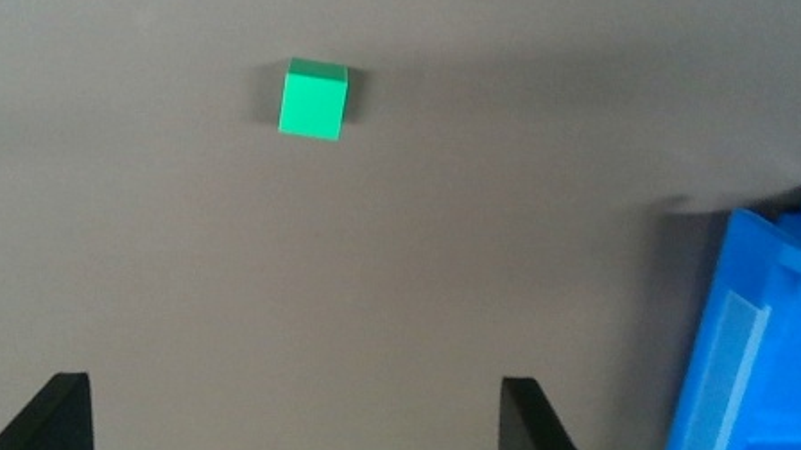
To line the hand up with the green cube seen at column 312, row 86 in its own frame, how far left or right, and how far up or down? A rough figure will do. 0.01 m to the left, 0.08 m up
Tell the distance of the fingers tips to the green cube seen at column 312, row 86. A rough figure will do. 0.25 m
